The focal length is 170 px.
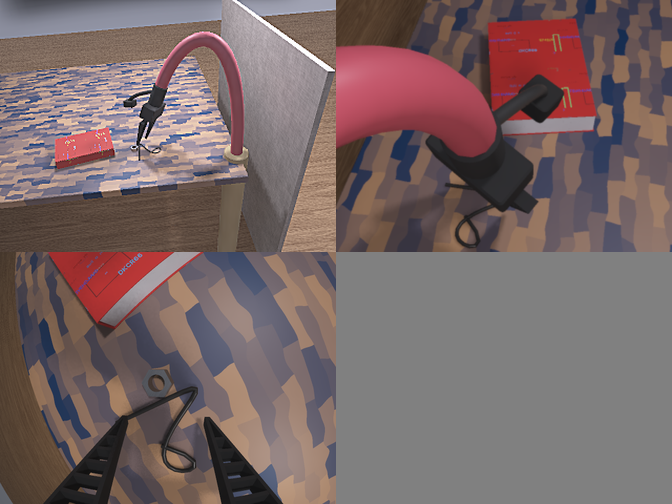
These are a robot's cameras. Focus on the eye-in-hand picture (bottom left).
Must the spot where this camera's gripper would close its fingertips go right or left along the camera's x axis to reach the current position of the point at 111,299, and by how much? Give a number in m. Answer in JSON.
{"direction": "left", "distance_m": 0.051}

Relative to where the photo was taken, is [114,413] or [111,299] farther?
[114,413]

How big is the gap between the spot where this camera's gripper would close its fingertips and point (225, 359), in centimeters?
8.1

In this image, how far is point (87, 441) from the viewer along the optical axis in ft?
0.668

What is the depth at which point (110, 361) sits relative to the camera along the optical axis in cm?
18.6

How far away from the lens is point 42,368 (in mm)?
214

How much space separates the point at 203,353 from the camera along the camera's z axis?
0.163 m

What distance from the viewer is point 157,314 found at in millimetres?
170

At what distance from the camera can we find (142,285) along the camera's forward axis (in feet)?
0.486

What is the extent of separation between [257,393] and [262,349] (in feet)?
0.142

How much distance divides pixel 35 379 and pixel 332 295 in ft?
1.425

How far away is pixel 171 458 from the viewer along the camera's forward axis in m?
0.179

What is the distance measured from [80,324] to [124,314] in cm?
6.7

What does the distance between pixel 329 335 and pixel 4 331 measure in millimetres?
2475

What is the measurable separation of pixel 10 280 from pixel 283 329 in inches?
106.38

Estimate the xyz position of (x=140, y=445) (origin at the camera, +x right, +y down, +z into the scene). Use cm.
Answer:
(-3.2, 7.7, 18.6)

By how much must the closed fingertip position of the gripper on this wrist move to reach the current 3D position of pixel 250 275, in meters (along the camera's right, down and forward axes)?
(0.088, -0.144, 0.005)

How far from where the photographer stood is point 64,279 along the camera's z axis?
0.642ft

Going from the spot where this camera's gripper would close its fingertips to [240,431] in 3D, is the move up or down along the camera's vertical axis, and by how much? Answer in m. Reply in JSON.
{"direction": "down", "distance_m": 0.019}

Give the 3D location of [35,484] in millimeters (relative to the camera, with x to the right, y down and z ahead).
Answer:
(-1665, 1336, 1416)

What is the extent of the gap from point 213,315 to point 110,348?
0.115 metres

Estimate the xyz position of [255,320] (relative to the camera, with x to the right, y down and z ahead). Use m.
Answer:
(0.087, -0.057, 0.149)

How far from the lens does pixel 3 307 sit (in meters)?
1.337
